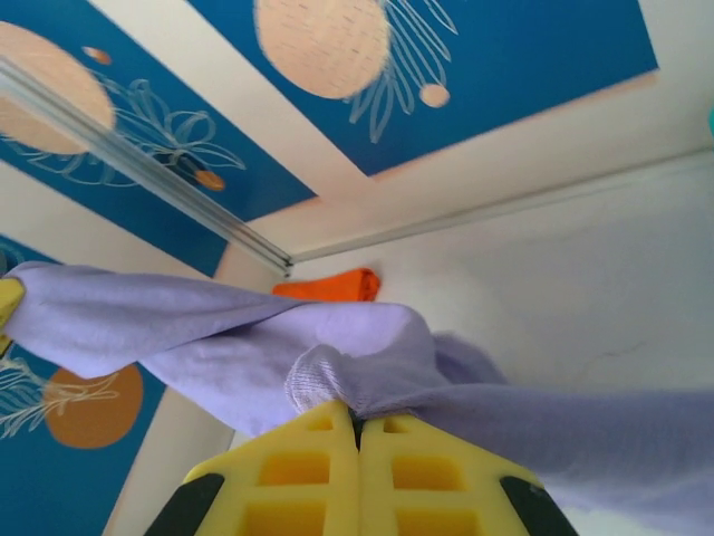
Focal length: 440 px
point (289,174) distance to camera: 78.8 cm.
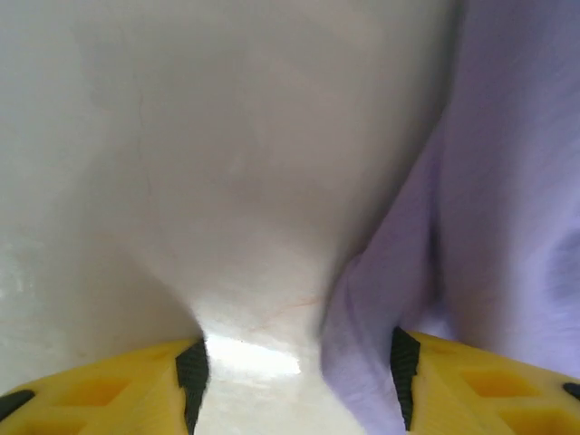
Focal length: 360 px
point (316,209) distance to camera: 8.6 cm.
